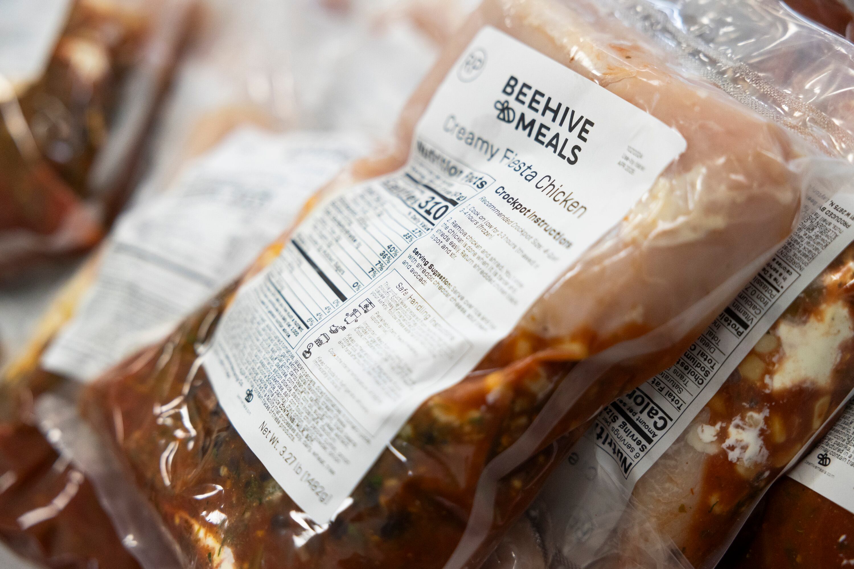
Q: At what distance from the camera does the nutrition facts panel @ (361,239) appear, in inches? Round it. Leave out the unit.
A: 8
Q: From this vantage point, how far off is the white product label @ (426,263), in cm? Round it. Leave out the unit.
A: 20
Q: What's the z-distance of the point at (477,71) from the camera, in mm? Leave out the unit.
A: 224
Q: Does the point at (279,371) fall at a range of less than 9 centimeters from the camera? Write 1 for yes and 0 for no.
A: 0
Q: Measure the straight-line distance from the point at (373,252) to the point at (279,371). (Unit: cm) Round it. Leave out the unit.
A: 4
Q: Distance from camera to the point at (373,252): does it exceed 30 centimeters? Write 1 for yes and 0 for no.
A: 0
